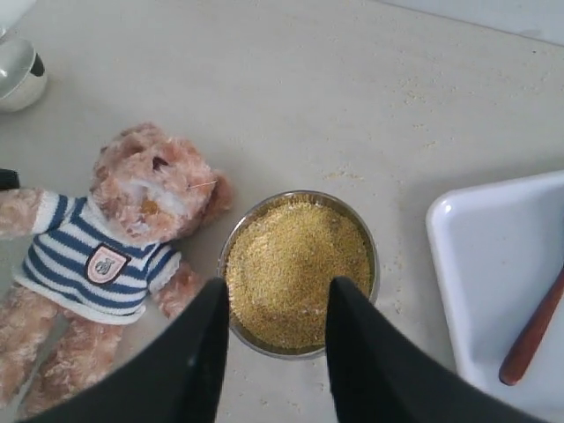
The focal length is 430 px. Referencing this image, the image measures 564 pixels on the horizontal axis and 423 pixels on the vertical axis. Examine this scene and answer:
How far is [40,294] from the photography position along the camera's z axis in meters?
0.40

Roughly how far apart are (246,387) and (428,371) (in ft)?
1.16

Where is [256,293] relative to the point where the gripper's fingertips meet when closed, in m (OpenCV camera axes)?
(-0.020, 0.055, 0.255)

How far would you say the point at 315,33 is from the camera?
0.56 m

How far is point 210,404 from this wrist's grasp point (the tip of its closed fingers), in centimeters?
3.3

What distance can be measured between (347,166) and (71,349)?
1.036ft

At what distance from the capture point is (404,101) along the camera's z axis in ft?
1.54

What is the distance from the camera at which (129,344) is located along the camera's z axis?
0.45 m

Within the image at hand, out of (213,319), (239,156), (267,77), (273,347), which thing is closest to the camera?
(213,319)

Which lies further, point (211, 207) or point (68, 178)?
point (68, 178)

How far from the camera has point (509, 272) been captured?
14.18 inches

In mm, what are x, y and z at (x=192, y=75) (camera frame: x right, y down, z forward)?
(-122, -163, 605)

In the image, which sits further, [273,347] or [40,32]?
[40,32]

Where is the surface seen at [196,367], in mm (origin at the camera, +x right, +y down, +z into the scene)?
(-14, 30, 75)

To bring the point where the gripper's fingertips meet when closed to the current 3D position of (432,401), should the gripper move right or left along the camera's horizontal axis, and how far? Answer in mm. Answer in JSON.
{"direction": "right", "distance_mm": 23}

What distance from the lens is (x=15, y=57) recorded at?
2.302 ft

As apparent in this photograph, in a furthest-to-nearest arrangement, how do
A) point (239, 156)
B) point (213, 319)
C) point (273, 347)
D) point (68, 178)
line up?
point (68, 178)
point (239, 156)
point (273, 347)
point (213, 319)

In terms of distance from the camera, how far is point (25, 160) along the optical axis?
64.3 centimetres

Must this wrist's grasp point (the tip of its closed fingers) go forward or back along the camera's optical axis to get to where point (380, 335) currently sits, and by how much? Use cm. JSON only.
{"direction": "back", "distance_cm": 3.3}

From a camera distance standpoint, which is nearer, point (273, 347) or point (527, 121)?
point (273, 347)

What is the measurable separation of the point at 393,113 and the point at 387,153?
0.05 meters

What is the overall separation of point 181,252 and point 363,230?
0.22 meters

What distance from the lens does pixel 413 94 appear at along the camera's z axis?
46.9 centimetres

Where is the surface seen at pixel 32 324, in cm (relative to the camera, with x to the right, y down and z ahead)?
(-22.1, 11.7, 39.0)

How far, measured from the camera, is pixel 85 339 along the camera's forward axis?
0.40 m

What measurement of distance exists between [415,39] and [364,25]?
6.9 cm

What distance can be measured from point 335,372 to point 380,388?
3.7 cm
